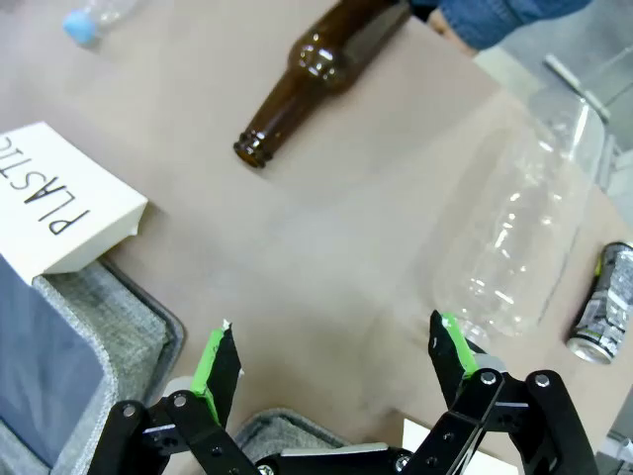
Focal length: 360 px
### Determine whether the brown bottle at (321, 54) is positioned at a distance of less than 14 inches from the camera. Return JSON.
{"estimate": true}

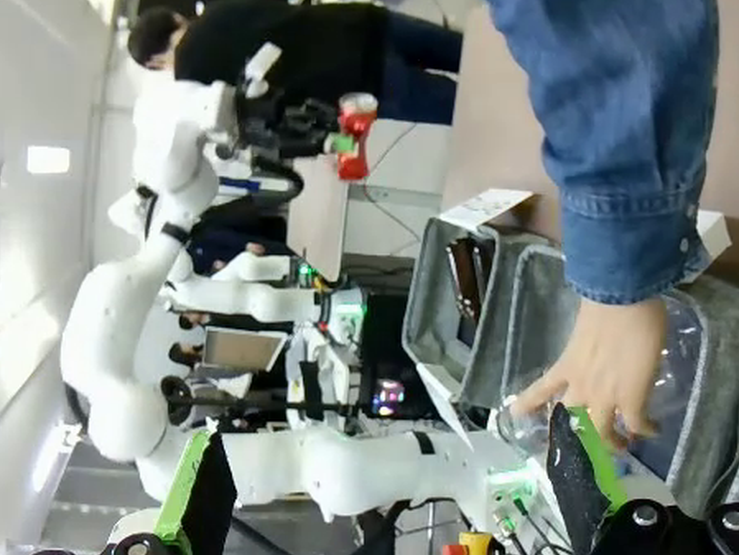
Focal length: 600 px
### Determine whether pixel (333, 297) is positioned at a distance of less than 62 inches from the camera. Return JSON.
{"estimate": false}

